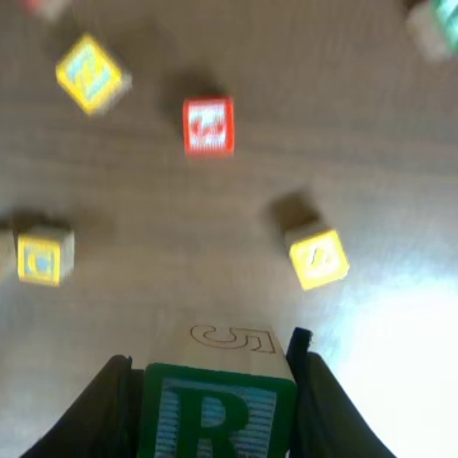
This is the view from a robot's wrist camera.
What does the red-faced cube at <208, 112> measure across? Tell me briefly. About 2.9 cm across.
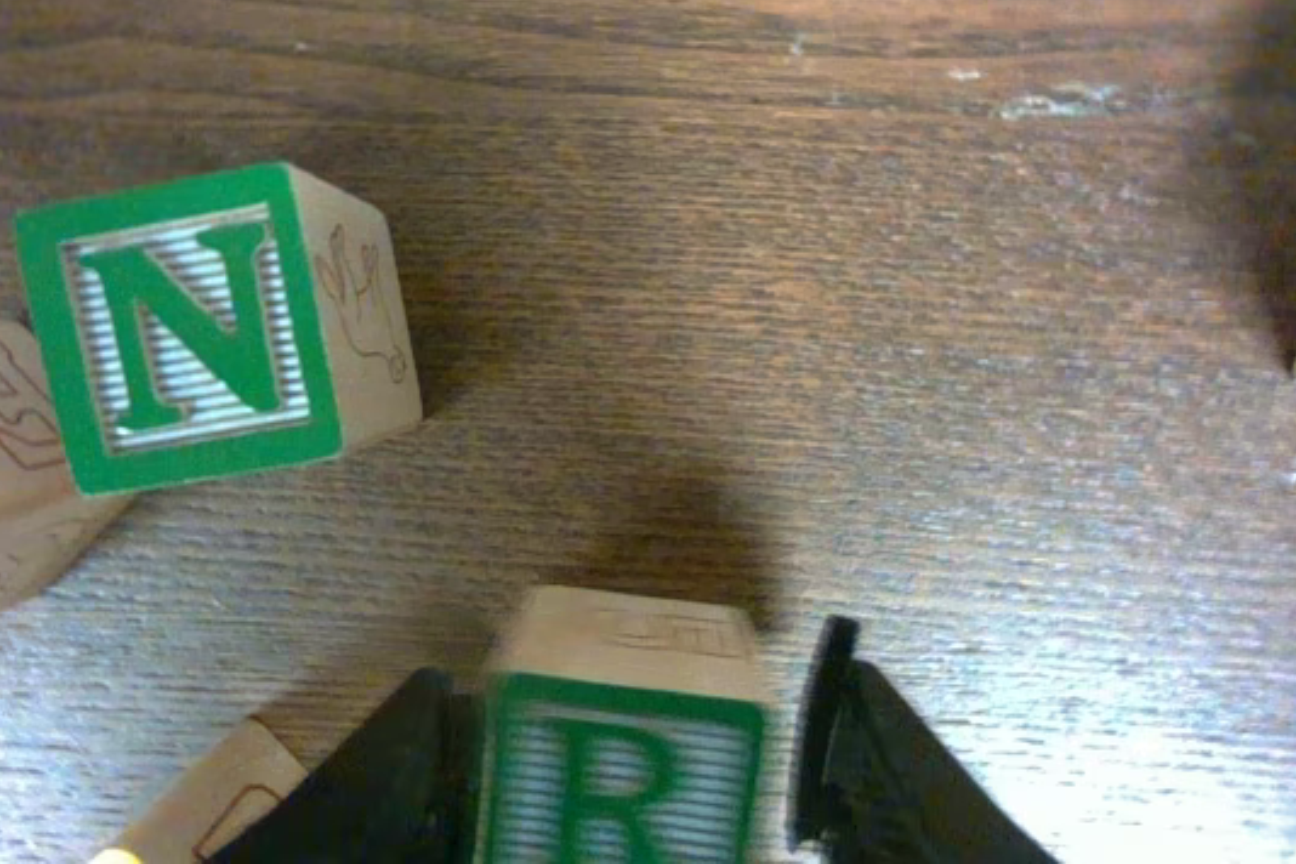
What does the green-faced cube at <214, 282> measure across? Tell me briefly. About 4.0 cm across.
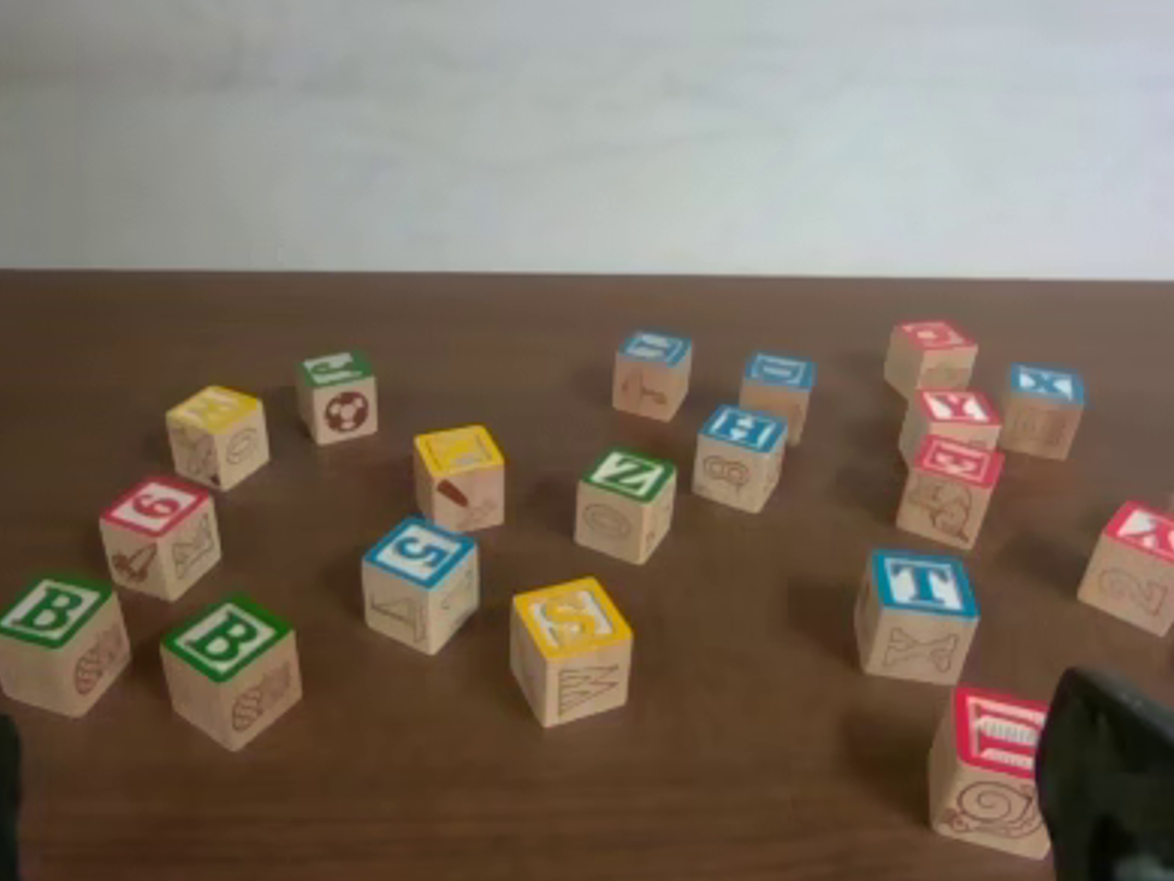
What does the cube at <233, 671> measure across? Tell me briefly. About 4.2 cm across.
